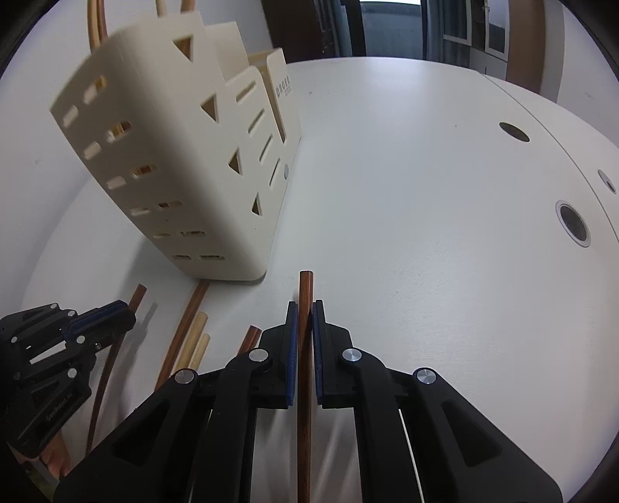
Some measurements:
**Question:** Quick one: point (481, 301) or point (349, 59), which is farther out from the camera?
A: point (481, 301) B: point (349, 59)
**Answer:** B

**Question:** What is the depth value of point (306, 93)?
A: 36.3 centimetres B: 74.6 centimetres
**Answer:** A

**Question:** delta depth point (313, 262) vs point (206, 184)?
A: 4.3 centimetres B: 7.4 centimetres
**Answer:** B

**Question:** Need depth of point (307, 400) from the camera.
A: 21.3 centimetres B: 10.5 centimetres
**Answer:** B

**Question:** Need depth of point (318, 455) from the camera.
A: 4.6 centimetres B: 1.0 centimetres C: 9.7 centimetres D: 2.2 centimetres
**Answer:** C

